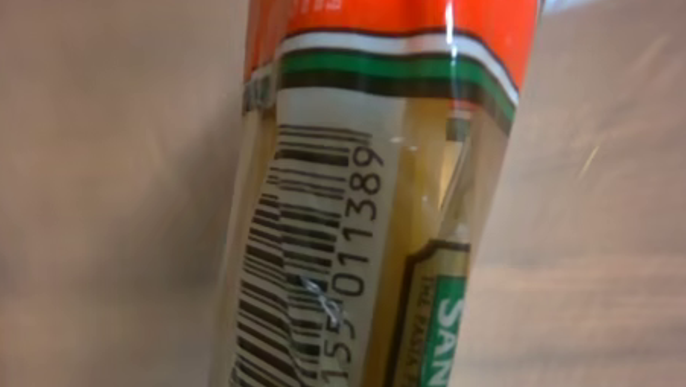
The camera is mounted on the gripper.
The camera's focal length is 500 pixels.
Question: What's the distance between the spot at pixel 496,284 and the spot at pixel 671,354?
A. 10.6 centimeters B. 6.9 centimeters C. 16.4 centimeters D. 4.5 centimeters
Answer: C. 16.4 centimeters

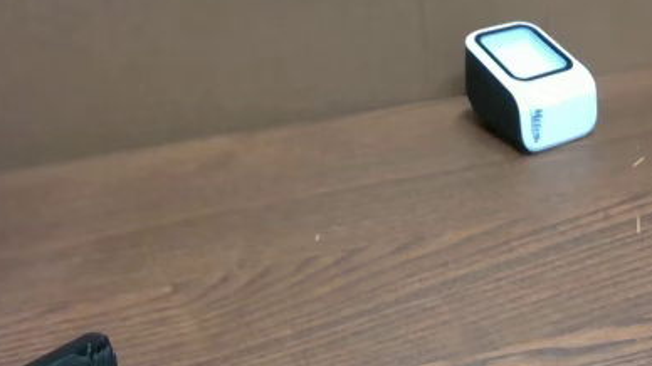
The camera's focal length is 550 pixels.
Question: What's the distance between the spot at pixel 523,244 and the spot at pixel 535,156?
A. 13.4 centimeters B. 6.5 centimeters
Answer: A. 13.4 centimeters

